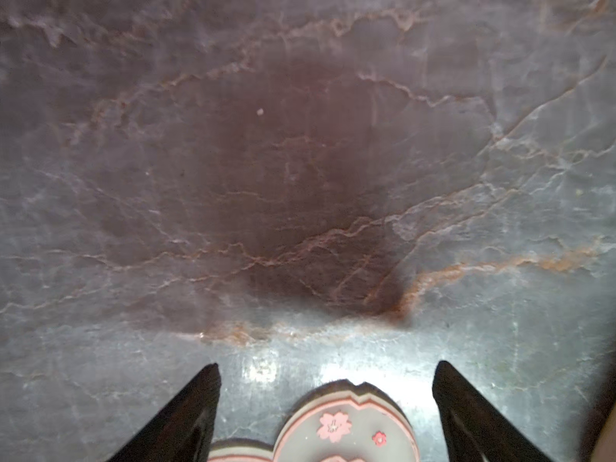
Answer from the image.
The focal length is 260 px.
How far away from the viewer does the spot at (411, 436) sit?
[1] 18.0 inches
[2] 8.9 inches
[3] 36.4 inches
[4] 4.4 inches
4
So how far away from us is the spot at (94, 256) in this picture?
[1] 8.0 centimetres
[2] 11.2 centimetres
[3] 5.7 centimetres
2
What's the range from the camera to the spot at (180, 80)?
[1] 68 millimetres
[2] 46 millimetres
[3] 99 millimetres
3
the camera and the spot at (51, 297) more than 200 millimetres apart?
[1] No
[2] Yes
1
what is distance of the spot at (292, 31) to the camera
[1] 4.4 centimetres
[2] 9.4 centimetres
2
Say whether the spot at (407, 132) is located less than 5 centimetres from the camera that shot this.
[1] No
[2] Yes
1
